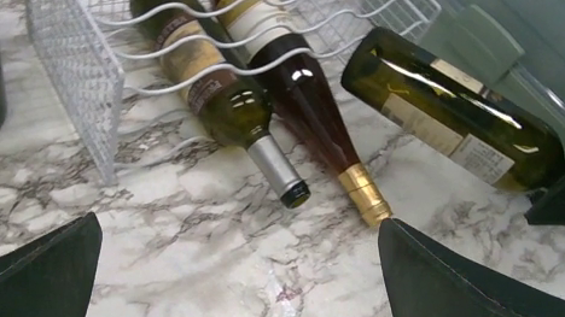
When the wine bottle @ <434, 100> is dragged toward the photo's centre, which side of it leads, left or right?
Left.
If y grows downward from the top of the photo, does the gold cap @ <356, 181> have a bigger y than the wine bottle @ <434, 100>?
Yes.
